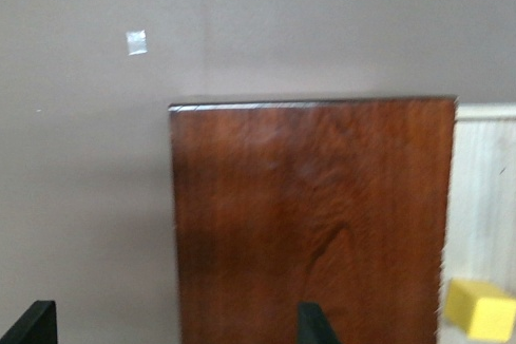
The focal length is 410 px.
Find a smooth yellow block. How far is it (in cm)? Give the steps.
Position in the image: (478, 306)
Edge pixels: (474, 339), (487, 282)
Size in the image = √((487 - 474)² + (339 - 282)²) = 58 px
Actual size ≈ 6.8 cm
Distance from the camera = focal length × actual size / size in the image = 410 × 6.8 / 58 = 48.1 cm
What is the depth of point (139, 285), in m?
0.615
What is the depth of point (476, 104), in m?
0.568
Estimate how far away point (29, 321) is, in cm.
13.3
